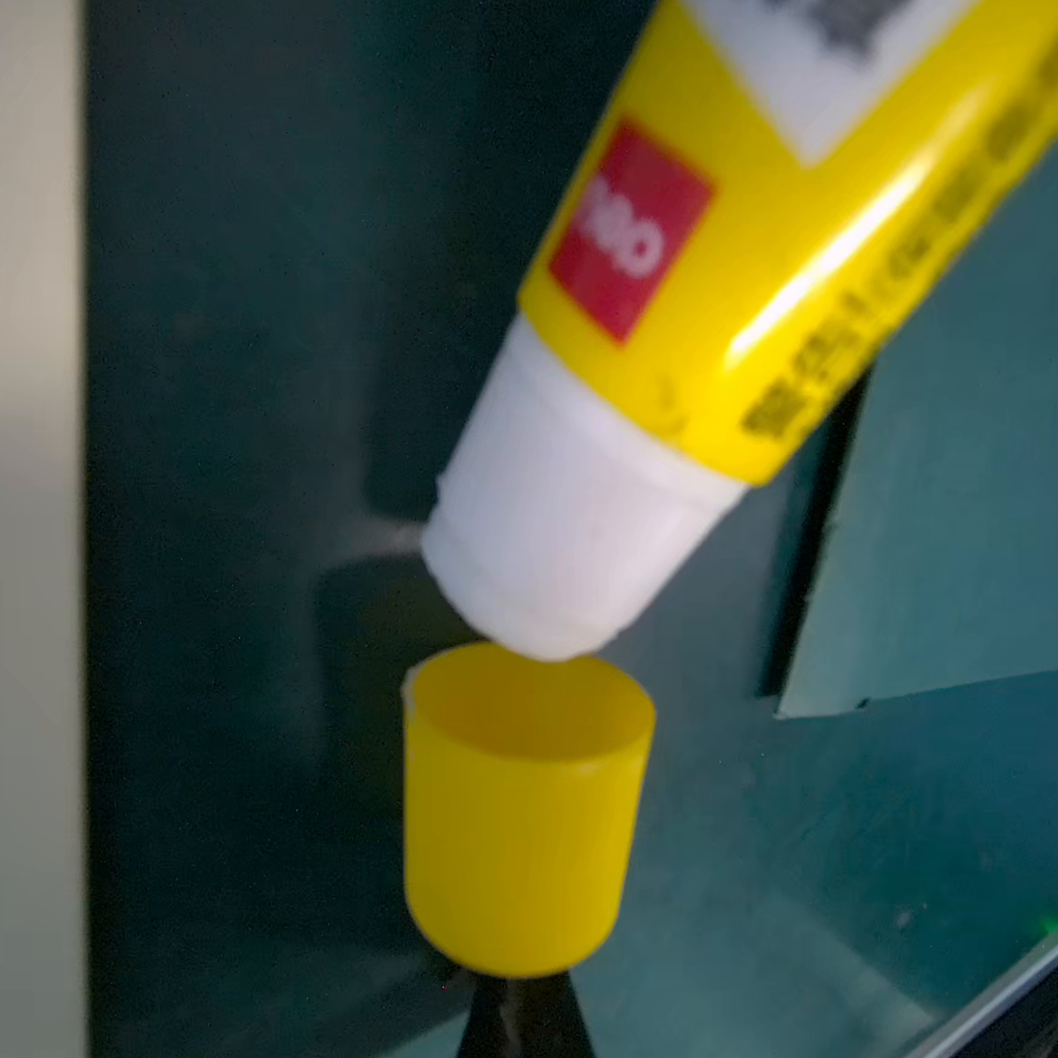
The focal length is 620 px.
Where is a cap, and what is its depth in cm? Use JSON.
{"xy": [563, 473], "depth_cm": 5.2}
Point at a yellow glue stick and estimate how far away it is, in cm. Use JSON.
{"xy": [692, 289], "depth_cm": 4.6}
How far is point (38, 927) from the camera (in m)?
0.065
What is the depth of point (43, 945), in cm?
6.5
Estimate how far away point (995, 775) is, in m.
0.151
